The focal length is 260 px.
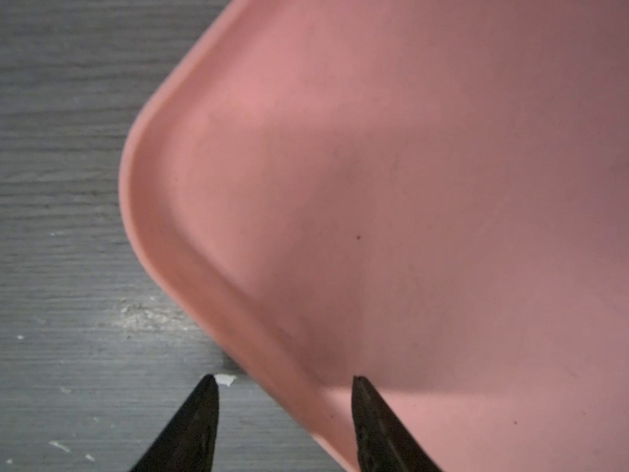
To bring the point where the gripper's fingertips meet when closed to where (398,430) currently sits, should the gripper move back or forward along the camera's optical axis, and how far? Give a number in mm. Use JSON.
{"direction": "back", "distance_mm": 26}

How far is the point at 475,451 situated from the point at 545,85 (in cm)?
13.1

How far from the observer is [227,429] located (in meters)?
0.105

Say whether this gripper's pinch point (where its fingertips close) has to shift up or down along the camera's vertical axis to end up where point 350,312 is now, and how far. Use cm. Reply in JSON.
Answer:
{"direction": "up", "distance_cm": 2.5}

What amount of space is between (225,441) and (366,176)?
0.371 feet

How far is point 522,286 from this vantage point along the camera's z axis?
0.102m

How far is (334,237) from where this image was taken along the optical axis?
0.297 feet

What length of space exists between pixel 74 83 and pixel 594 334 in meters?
0.195

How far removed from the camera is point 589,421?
0.119m

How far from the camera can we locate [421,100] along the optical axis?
0.084 metres

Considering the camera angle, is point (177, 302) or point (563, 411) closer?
point (177, 302)

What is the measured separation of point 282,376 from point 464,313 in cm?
7.1

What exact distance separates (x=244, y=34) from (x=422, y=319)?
0.105 m

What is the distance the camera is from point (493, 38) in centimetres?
8.2

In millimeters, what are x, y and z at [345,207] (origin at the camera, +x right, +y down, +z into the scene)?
(10, -9, 89)

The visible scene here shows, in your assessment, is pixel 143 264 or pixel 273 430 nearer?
pixel 143 264

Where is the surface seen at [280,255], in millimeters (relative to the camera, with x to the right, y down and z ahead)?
(-12, 6, 90)

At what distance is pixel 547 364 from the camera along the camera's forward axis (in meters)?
0.111

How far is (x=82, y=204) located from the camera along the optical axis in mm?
80

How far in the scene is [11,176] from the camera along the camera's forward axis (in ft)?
0.247

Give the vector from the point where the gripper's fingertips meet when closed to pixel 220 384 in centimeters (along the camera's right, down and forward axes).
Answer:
(-2.6, 0.4, 0.7)

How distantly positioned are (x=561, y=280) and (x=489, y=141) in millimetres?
55

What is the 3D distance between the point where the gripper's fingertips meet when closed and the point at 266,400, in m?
0.017

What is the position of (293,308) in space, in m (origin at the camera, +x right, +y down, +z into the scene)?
(-0.008, 0.025, 0.095)

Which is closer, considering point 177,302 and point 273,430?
point 177,302
